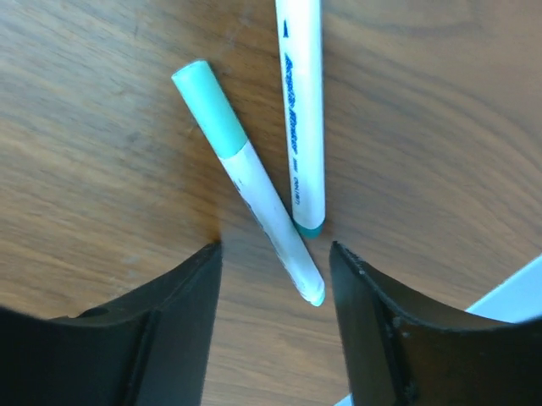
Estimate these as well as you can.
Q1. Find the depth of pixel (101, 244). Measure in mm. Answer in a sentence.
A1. Pixel (101, 244) appears at a camera distance of 144 mm.

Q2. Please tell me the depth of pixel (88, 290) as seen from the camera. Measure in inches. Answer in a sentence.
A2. The estimated depth of pixel (88, 290) from the camera is 6.3 in.

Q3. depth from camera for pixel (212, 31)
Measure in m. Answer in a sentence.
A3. Pixel (212, 31) is at a depth of 0.101 m.

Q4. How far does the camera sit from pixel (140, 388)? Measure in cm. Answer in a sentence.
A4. Pixel (140, 388) appears at a camera distance of 6.8 cm.

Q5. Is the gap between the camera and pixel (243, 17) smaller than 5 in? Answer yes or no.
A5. Yes

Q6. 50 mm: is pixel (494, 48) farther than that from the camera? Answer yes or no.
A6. Yes

